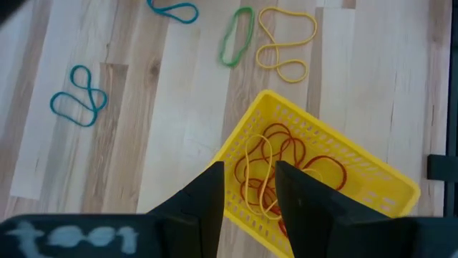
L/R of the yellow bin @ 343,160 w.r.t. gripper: right
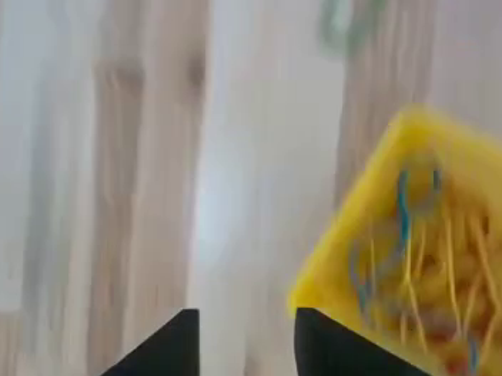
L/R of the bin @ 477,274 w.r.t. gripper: right
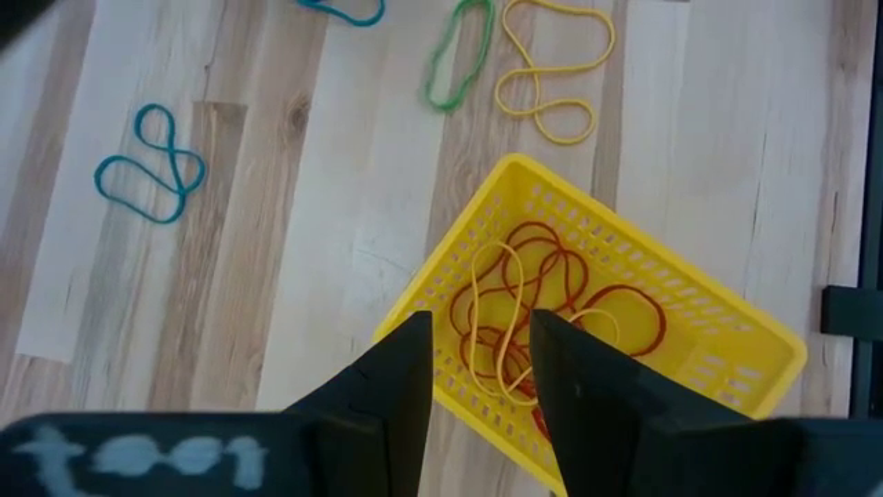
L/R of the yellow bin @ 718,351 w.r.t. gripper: right
